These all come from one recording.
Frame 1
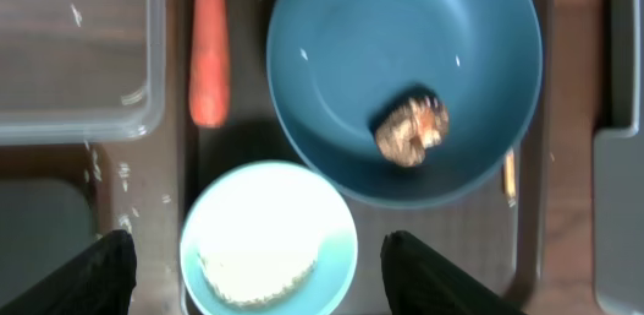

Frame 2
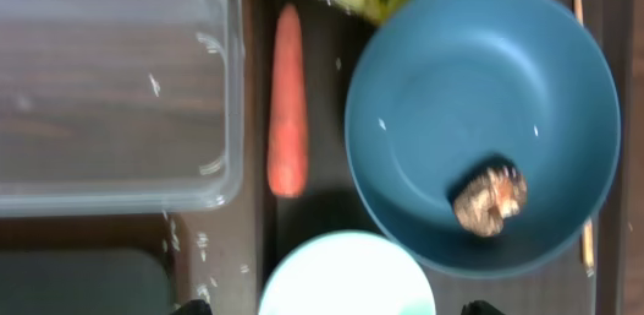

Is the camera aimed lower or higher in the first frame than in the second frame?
lower
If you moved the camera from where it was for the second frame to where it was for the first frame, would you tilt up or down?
down
